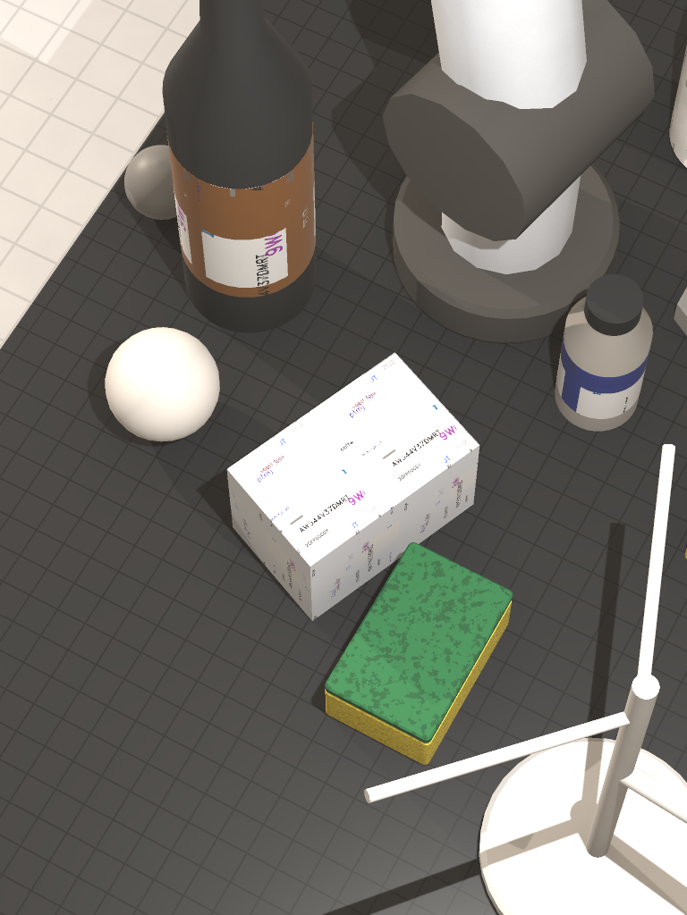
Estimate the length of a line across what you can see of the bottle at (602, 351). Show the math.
True size ~ 4.6 cm
Edges: (561, 344), (647, 360)
Size in the image = sqrt((647 - 561)**2 + (360 - 344)**2) = 87 px
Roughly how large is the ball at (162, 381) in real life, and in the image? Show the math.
True size ~ 6.2 cm
Edges: (162, 327), (162, 440)
Size in the image = 440 - 327 = 113 px
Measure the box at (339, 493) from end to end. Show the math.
True size ~ 13.2 cm
Edges: (256, 554), (450, 414)
Size in the image = sqrt((450 - 256)**2 + (554 - 414)**2) = 239 px
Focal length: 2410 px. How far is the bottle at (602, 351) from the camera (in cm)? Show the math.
Distance from the camera = focal length * true size / size in the image = 2410 * 4.6 / 87 = 127.4 cm
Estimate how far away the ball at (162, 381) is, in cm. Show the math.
Distance from the camera = focal length * true size / size in the image = 2410 * 6.2 / 113 = 132.2 cm
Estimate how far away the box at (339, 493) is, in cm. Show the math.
Distance from the camera = focal length * true size / size in the image = 2410 * 13.2 / 239 = 133.1 cm
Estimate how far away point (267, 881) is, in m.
1.230
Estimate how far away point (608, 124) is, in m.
1.251
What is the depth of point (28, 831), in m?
1.242
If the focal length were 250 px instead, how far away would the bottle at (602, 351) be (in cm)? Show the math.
Distance from the camera = focal length * true size / size in the image = 250 * 4.6 / 87 = 13.2 cm
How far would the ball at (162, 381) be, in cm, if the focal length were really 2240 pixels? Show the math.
Distance from the camera = focal length * true size / size in the image = 2240 * 6.2 / 113 = 122.9 cm
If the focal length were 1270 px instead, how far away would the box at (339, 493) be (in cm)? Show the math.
Distance from the camera = focal length * true size / size in the image = 1270 * 13.2 / 239 = 70.1 cm
